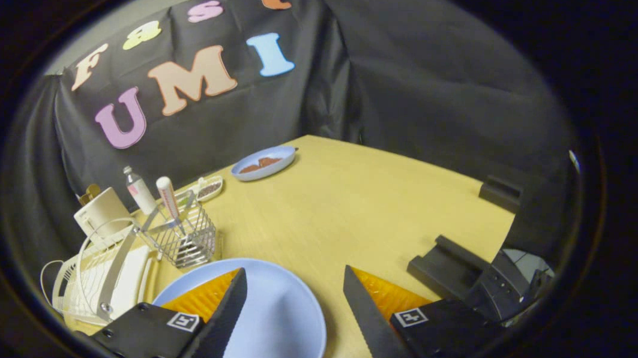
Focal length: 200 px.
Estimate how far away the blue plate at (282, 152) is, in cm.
62.2
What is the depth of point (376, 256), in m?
0.204
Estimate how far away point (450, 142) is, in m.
0.589
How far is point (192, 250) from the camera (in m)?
0.258
